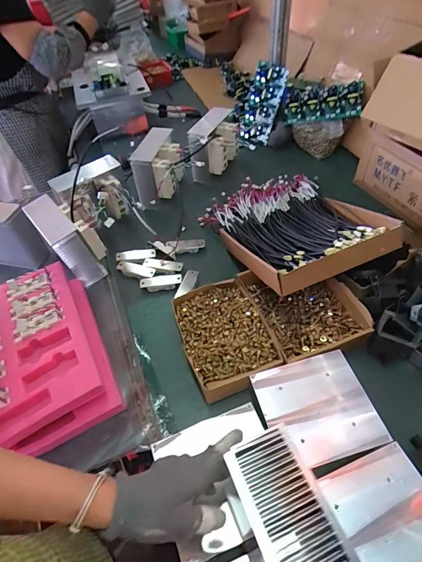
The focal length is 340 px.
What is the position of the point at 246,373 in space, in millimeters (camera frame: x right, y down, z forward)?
(59, 153, 565)

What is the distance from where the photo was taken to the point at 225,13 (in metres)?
1.286

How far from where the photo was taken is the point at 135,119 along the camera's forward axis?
110.2 centimetres

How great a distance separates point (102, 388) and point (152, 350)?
0.135 meters

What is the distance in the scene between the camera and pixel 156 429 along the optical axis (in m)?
0.554

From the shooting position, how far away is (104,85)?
1.021 meters

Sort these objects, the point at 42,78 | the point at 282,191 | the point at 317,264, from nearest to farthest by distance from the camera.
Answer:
the point at 317,264, the point at 282,191, the point at 42,78

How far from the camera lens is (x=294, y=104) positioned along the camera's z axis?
0.993 m

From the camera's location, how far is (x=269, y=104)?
100.9cm

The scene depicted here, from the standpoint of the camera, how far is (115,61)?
3.446 feet

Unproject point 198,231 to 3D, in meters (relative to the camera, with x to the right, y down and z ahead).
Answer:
(-0.031, -0.123, 0.851)

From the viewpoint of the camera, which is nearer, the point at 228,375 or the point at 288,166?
the point at 228,375

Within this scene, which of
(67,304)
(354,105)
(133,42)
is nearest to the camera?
(67,304)

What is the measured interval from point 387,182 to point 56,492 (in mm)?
849

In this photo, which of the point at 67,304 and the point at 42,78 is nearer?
the point at 67,304

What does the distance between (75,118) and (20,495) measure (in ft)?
3.680

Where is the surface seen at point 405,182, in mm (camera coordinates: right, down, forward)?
(434, -220, 757)

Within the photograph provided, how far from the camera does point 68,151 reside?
1204mm

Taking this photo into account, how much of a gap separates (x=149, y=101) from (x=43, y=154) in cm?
44.5

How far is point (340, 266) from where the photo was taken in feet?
1.958

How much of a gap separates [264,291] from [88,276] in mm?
386

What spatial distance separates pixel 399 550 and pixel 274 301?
0.409 m

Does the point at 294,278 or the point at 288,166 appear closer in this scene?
the point at 294,278
